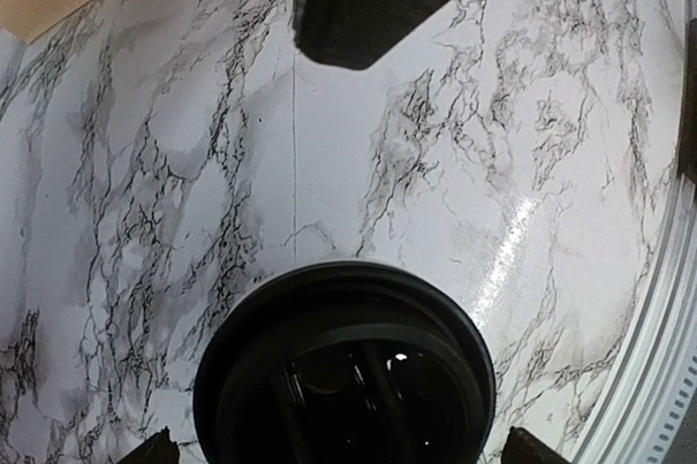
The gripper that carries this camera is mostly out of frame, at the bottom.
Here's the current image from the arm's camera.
Up or down in my own frame, to aim at the small round black lid? up
How far ahead of your fingertips is the small round black lid, counting only the way the gripper faces, in mm? Leave out the unit. 9
